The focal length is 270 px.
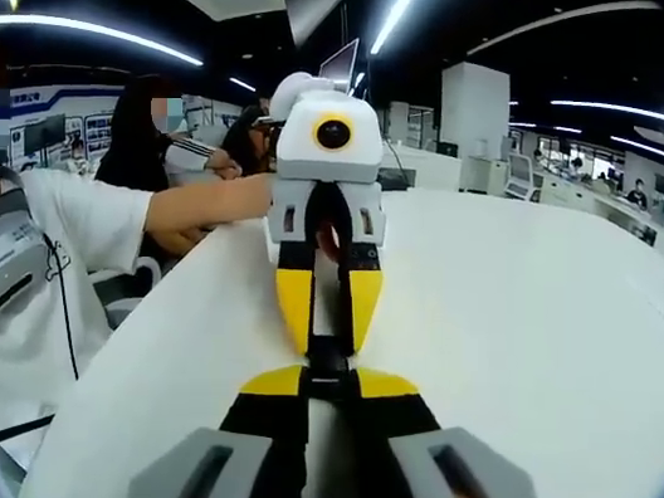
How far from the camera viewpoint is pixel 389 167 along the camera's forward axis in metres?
1.987

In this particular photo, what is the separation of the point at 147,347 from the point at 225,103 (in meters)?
6.235

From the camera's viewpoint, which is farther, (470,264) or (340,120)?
(470,264)

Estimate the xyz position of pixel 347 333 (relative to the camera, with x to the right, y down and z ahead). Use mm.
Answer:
(9, 48, 145)

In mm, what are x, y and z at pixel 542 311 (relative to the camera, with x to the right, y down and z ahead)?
(179, 52, 168)

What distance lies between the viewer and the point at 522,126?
4.356 m

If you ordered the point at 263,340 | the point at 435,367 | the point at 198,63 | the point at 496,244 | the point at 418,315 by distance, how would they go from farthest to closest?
the point at 198,63 > the point at 496,244 > the point at 418,315 > the point at 263,340 > the point at 435,367

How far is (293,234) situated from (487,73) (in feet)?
18.003

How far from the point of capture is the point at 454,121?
4132 mm

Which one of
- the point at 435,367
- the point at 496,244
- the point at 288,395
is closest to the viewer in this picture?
the point at 288,395

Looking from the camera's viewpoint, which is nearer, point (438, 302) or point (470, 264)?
point (438, 302)

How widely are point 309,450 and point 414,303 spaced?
0.428 ft

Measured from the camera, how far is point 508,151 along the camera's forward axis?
315.9cm

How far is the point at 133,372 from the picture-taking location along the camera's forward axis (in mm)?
112

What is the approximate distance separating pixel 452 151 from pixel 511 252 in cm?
485.4

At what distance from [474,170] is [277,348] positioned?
4646mm

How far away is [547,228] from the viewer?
380mm

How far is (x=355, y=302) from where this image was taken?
5.82 inches

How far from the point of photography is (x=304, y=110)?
0.161m

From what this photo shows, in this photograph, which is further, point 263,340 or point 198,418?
point 263,340

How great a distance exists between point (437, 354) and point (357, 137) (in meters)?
0.150

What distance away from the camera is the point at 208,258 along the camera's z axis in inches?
9.90

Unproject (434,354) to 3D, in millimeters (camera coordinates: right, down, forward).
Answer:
(61, 62, 141)
